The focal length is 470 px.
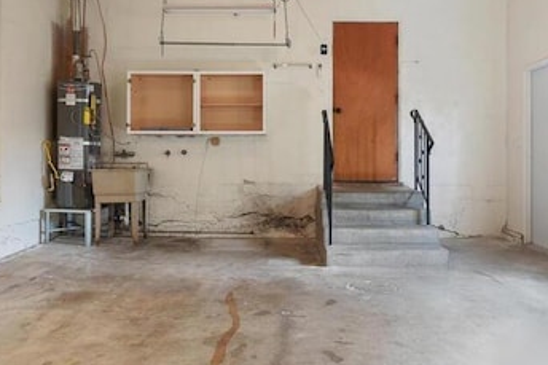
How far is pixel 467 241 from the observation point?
583 cm

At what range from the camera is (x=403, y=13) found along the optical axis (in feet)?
19.5

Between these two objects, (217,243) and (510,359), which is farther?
(217,243)

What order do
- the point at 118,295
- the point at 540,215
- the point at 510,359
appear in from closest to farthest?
the point at 510,359 < the point at 118,295 < the point at 540,215

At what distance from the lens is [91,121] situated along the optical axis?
5621 mm

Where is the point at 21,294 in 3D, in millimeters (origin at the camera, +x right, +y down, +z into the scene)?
(-1914, 832, 3764)

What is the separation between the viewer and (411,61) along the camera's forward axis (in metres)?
5.98

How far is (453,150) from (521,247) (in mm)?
1429

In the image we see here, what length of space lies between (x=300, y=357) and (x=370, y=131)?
4002mm

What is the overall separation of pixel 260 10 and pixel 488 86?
124 inches

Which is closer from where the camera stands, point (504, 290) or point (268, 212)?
point (504, 290)

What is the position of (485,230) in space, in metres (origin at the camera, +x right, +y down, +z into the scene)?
(2.77, 0.61, 6.10)

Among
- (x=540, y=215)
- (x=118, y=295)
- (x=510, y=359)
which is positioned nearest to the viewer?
(x=510, y=359)

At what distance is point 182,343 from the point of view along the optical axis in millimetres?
2810

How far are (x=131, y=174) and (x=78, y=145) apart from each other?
2.22 feet

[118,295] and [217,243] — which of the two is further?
[217,243]

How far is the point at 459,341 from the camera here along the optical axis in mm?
2804

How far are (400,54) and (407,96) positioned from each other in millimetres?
550

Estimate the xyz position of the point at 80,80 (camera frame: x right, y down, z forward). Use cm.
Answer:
(-227, -122, 558)

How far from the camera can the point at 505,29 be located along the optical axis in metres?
5.92

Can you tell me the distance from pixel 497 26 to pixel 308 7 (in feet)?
8.23

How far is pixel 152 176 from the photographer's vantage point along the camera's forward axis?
20.4 ft

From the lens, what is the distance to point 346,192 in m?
5.31
